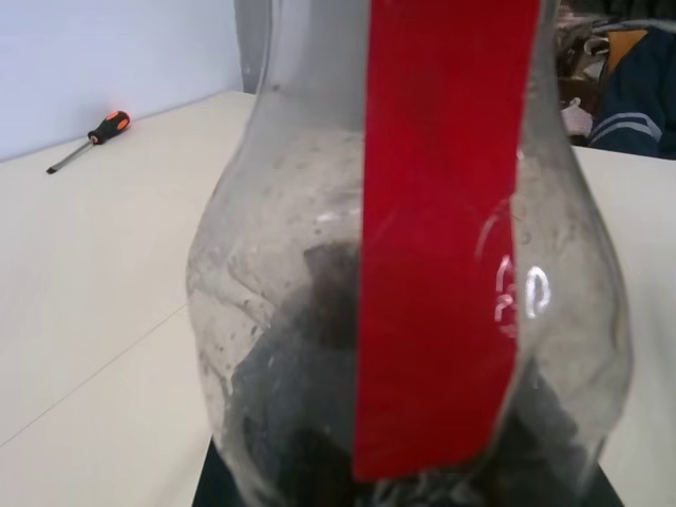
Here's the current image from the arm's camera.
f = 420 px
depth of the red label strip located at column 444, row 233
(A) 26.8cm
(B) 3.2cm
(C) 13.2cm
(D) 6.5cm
(D) 6.5cm

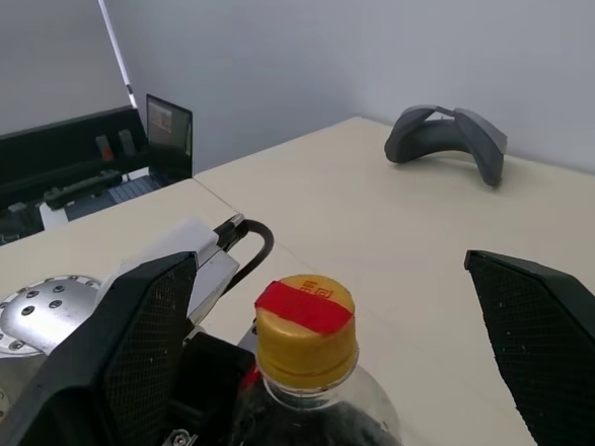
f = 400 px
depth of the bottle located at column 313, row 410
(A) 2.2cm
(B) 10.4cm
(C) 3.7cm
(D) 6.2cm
(B) 10.4cm

